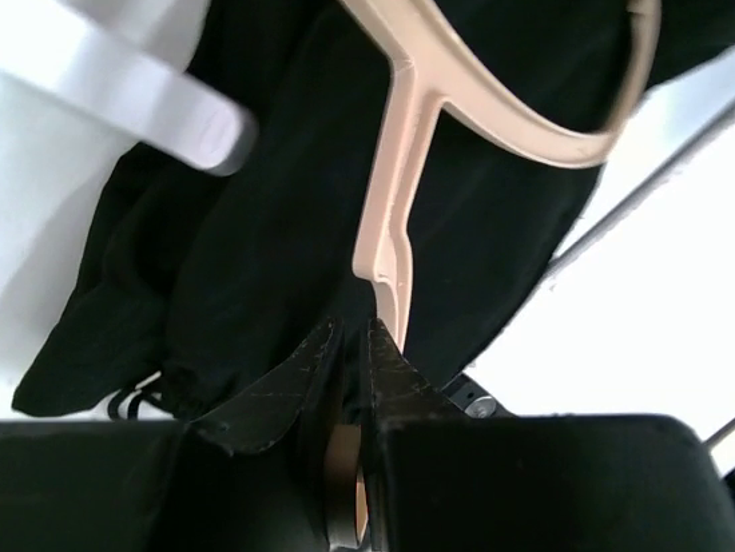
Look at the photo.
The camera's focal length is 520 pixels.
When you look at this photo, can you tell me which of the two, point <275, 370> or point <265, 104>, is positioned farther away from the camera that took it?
point <265, 104>
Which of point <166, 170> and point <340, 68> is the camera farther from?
point <166, 170>
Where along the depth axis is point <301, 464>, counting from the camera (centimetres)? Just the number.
6.8
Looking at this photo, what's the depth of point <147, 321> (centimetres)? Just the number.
22.3
